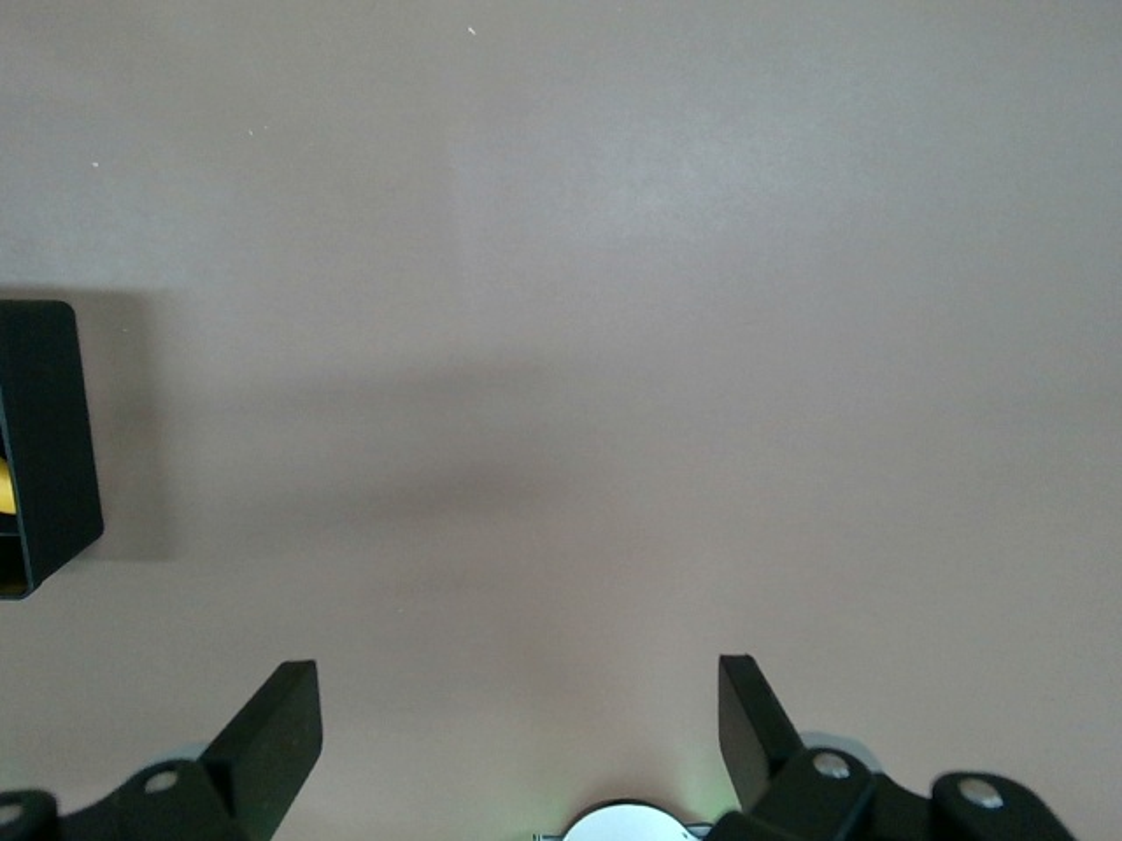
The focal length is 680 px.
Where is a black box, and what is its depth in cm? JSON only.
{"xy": [44, 416], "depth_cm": 54.3}
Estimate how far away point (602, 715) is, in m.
0.679
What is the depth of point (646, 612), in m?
0.651
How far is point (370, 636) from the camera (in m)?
0.662
